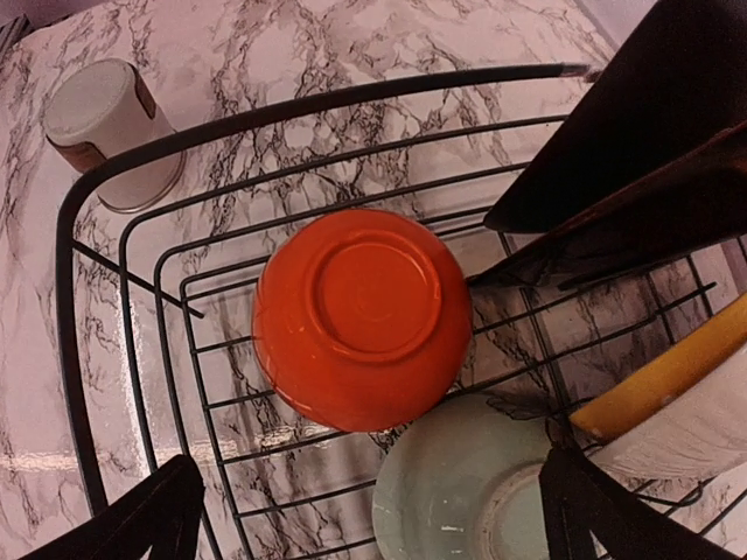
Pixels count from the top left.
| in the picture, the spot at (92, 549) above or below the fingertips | below |
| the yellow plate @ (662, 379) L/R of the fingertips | right |
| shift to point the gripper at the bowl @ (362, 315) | left by 0.003 m, then up by 0.003 m |
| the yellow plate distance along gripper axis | 0.011 m |
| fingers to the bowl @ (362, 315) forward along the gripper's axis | 0.074 m |
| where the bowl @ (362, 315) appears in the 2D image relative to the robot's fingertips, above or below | above |
